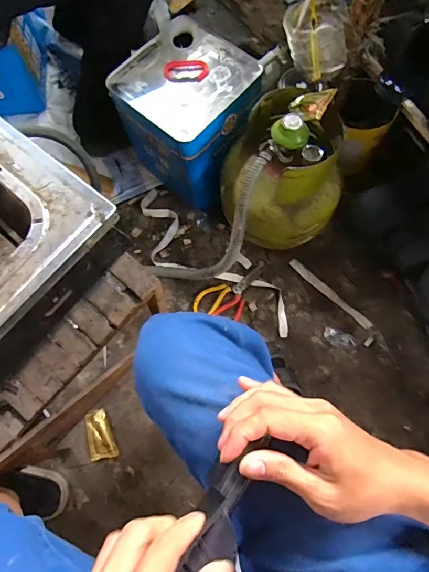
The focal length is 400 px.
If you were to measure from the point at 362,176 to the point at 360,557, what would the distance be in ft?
2.506

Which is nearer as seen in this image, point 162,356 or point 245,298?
point 162,356

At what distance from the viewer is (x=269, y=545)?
339 millimetres

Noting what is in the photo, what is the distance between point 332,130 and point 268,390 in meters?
0.580

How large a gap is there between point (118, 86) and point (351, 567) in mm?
825

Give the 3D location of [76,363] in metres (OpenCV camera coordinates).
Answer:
(-0.176, 0.099, 0.504)

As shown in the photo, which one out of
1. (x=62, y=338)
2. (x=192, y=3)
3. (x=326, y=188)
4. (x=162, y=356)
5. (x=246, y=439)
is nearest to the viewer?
(x=246, y=439)

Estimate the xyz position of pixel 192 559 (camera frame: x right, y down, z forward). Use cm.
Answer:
(-1.5, 18.7, 27.0)

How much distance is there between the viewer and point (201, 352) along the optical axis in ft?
1.302

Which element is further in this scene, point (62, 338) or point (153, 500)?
point (153, 500)

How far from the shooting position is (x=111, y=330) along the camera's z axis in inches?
20.45

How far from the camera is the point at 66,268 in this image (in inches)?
17.00

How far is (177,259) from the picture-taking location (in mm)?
938

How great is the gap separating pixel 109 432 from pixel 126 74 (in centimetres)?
72.1

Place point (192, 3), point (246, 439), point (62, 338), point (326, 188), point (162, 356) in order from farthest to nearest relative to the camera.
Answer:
point (192, 3) → point (326, 188) → point (62, 338) → point (162, 356) → point (246, 439)

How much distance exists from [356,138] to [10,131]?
0.682 meters

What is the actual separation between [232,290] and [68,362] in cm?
46.4

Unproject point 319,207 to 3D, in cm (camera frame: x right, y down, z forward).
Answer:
(21.1, -15.8, 79.3)

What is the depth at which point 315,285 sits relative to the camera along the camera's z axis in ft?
2.990

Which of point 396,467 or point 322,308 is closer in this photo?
point 396,467

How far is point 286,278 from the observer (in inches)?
36.11

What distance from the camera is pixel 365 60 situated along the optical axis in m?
0.700

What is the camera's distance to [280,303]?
0.894 m
